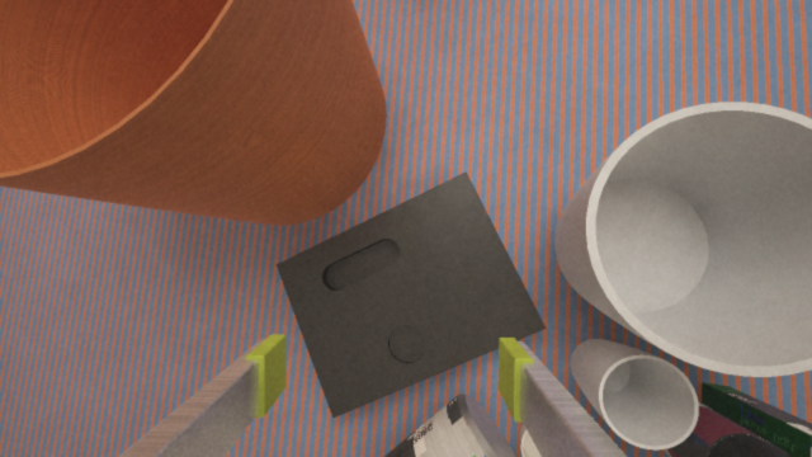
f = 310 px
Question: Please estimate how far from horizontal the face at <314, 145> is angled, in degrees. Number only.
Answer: 88

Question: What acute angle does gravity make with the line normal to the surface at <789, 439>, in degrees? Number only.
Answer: 90

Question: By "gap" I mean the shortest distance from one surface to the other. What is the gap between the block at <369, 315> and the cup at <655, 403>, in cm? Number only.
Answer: 3.1

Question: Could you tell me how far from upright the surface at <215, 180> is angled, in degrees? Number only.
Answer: 2

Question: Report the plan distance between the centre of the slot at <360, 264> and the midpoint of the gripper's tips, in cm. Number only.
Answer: 7.0

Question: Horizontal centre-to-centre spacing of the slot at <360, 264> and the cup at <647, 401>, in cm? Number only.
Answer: 21.5

